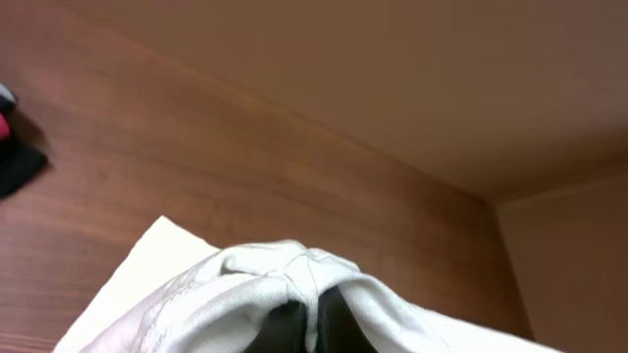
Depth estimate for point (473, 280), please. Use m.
Approx. 0.839 m.
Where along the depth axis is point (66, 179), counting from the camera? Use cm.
Approx. 42.9 cm.
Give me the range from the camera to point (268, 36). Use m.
Approx. 0.571 m.
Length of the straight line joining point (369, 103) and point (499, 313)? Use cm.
Approx. 66.0 cm.
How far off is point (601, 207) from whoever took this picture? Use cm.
Approx. 87.6 cm.
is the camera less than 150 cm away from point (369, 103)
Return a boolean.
True
